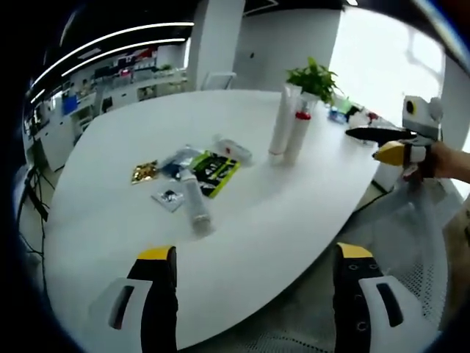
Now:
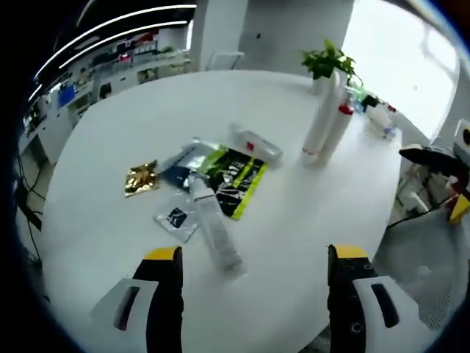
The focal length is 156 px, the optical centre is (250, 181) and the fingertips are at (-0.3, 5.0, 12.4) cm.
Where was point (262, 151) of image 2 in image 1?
[236, 153]
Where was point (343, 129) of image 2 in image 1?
[303, 133]
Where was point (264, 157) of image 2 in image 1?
[238, 157]
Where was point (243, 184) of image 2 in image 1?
[219, 176]
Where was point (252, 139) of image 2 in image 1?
[230, 145]
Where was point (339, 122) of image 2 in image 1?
[298, 127]
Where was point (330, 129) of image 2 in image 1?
[291, 133]
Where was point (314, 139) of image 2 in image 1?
[276, 142]
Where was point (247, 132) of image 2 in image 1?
[225, 140]
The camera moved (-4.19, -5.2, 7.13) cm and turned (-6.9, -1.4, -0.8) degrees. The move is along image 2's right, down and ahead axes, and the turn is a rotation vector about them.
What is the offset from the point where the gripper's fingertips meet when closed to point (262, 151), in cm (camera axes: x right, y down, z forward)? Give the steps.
Match in image 1: (236, 153)
Lens distortion: small
With the camera's turn undone = (236, 153) rotated by (6.9, 1.4, 0.8) degrees = (240, 133)
Disparity in x = 240 - 262 = -22 px
Pixels from centre = 240 - 250 = -10 px
Depth = (focal length · move right - pixels from centre · move ahead) / disparity = (156 · (-4.19) - (-10) · 7.13) / (-22) = (-653.64 - (-71.3)) / (-22) = -582.34 / (-22) = 26.5 cm
Right of the camera = (x - centre x) · depth / focal length = (262 - 250) · 26.5 / 156 = 2.0 cm
Down from the camera = (y - centre y) · depth / focal length = (151 - 181) · 26.5 / 156 = -5.1 cm
From the fingertips = (right, down, depth) - fingertips = (2.0, -5.1, 26.5) - (-0.3, 5.0, 12.4) = (2.3, -10.1, 14.1) cm
Between the fingers? no
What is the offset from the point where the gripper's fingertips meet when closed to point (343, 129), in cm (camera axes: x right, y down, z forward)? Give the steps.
Match in image 1: (303, 133)
Lens distortion: too large to triangulate
Estimated depth ≈ 23.9 cm
Right of the camera ≈ 17.2 cm
Down from the camera ≈ -9.4 cm
From the fingertips = (right, down, depth) - fingertips = (17.2, -9.4, 23.9) - (-0.3, 5.0, 12.4) = (17.5, -14.4, 11.5) cm
Between the fingers? no
